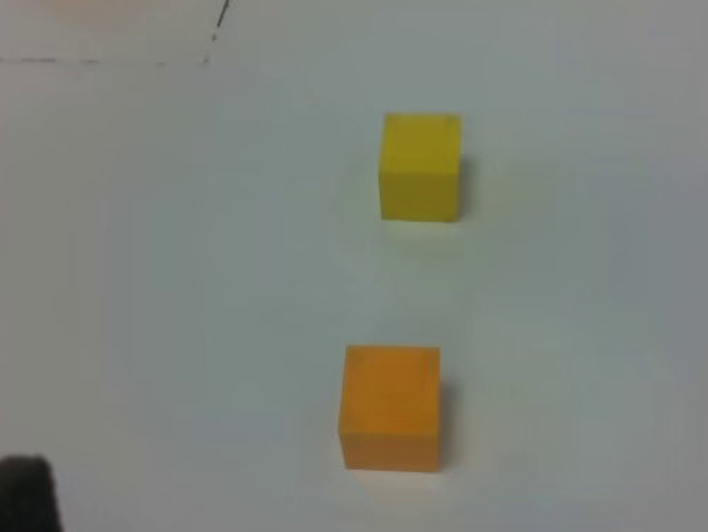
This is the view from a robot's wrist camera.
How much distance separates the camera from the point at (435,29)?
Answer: 54.6 centimetres
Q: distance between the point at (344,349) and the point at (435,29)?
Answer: 24.2 centimetres
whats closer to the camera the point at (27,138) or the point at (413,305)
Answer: the point at (413,305)
